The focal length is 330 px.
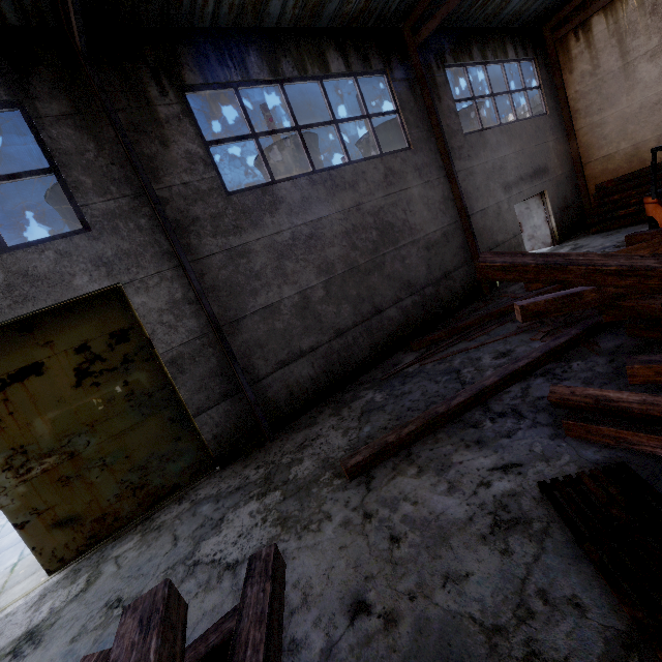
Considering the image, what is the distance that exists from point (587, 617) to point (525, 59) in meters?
16.5

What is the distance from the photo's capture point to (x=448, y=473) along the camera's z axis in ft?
13.3

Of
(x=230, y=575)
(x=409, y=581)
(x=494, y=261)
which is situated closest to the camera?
(x=409, y=581)

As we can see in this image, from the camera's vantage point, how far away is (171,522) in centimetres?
538

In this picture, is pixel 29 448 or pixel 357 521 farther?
pixel 29 448

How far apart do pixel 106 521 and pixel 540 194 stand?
16.4 m

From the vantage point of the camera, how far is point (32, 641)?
4109 millimetres

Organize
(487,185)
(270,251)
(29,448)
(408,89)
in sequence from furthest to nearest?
(487,185) > (408,89) > (270,251) > (29,448)

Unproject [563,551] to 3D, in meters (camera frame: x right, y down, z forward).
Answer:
(1.92, 1.82, 2.73)

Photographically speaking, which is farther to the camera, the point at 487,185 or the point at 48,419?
the point at 487,185

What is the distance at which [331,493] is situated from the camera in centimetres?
452

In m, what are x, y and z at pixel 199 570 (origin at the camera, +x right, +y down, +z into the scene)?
(-1.65, 3.00, 4.14)

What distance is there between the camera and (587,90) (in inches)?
499

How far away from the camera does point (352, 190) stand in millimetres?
8102

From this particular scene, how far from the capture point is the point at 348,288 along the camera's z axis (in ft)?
26.2

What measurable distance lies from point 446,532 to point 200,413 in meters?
4.68

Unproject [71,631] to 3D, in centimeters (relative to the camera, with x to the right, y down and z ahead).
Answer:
(-314, 365, 402)

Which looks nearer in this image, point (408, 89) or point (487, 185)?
point (408, 89)

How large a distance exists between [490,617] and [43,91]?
8.64m

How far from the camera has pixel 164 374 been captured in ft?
20.0

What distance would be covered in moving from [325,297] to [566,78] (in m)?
14.1

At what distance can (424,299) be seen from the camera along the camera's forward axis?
30.4 ft

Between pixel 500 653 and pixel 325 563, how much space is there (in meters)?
1.76
